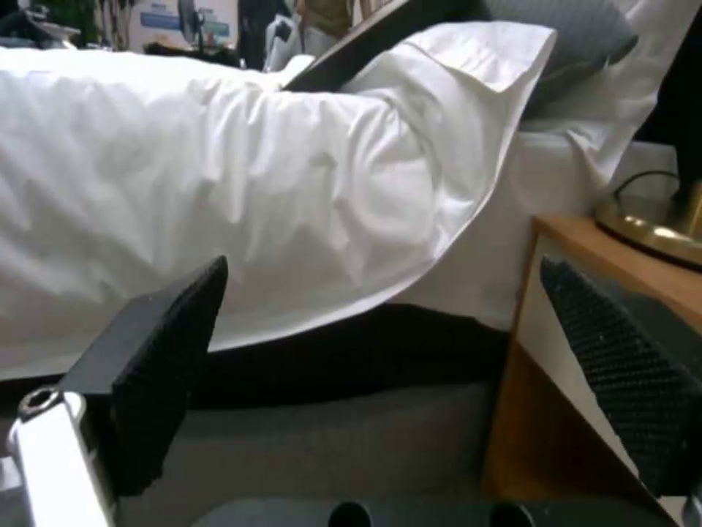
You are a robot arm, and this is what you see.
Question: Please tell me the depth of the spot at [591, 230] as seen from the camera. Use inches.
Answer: About 20.1 inches.

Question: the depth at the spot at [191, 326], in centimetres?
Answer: About 9.7 centimetres.

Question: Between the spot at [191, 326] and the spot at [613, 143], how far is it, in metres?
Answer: About 0.630 metres.

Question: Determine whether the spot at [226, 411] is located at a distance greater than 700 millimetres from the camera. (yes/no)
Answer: No.

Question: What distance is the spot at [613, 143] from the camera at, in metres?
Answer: About 0.529 metres.

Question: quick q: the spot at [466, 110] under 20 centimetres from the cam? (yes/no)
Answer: No.

